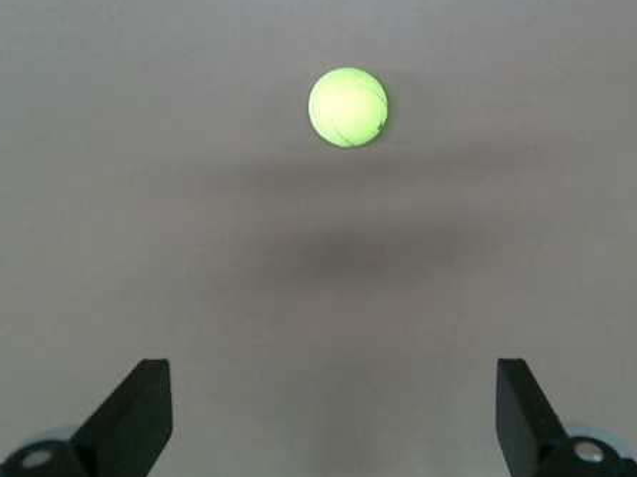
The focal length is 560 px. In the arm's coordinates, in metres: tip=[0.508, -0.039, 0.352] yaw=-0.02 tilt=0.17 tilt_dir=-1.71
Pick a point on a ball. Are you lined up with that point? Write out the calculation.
Ball: at (347, 102)
Going straight down, the gripper lands at: (364, 139)
Error right in the picture: about -0.013 m
Error up in the picture: about 0.034 m
Picture right, in the arm's axes = (cos(yaw), sin(yaw)) = (cos(-0.02), sin(-0.02)) = (1.000, -0.020)
Picture up, in the arm's axes = (-sin(yaw), cos(yaw)) = (0.020, 1.000)
Move = error right * picture right + error up * picture up = -0.013 * (1.000, -0.020) + 0.034 * (0.020, 1.000) = (-0.012, 0.034) m
Goal = tip + move = (0.508, -0.039) + (-0.012, 0.034) = (0.496, -0.005) m
Distance to move = sqrt((-0.012)^2 + 0.034^2) = 0.036 m
Lined up (within 0.02 m)? 0.036 >= 0.02, so no
